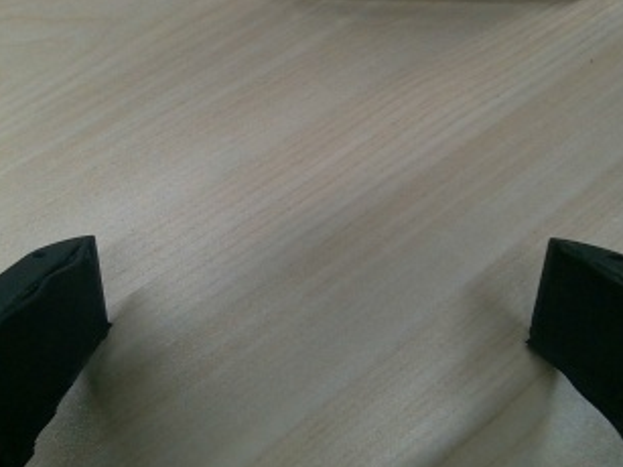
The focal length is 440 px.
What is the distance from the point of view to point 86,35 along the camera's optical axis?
0.446 feet

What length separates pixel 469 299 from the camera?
107 millimetres

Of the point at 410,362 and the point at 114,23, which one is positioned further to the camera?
the point at 114,23

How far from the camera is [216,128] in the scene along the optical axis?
4.86 inches

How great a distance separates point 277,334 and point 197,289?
22 millimetres

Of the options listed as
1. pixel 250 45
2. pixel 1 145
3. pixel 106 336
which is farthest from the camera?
pixel 250 45

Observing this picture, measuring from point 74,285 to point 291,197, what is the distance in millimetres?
58

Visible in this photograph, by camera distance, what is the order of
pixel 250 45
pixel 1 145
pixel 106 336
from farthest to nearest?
pixel 250 45 > pixel 1 145 > pixel 106 336

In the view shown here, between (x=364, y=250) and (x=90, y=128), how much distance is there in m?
0.084

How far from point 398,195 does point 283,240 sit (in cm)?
3.3

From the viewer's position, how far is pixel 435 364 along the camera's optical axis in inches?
3.94

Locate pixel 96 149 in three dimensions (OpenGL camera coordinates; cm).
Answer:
(-6.0, 2.4, -11.8)

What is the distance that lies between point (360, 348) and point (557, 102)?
9.4 cm

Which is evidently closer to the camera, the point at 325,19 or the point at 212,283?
the point at 212,283

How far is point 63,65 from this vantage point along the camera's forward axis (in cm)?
13.0

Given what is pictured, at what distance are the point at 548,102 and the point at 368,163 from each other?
0.059m

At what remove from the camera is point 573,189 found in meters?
0.121

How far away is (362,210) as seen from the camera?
0.378 ft

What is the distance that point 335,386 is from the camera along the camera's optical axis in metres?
0.097

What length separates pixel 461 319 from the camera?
0.343 feet

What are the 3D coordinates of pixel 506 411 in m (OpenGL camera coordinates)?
(0.041, -0.038, -0.097)

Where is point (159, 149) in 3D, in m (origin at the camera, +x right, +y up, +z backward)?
(-0.042, 0.023, -0.119)
